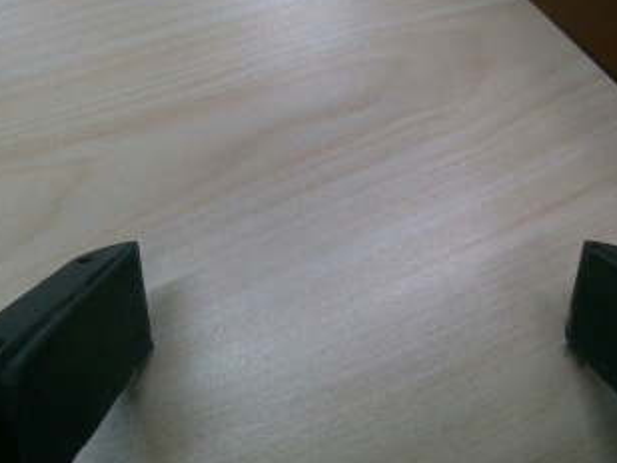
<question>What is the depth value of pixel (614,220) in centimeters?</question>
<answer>about 11 centimeters</answer>
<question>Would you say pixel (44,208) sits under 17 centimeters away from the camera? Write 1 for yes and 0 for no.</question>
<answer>1</answer>
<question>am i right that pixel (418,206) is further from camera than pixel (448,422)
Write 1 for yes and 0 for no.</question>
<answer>1</answer>
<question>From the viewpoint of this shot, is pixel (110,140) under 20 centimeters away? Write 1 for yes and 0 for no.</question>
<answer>1</answer>
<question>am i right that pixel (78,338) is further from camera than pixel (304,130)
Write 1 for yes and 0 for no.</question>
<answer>0</answer>
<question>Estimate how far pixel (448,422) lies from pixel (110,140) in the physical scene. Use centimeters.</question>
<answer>about 12 centimeters</answer>
